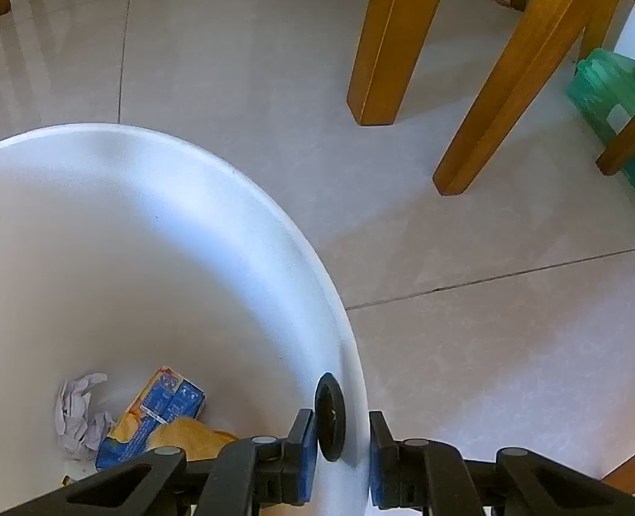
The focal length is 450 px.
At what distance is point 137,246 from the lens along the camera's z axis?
18.4cm

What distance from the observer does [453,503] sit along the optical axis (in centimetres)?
6.1

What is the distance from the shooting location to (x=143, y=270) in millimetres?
192

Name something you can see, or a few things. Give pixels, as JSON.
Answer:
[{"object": "black round knob", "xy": [330, 418]}, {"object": "blue-orange carton", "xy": [153, 408]}]

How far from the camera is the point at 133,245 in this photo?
0.605ft
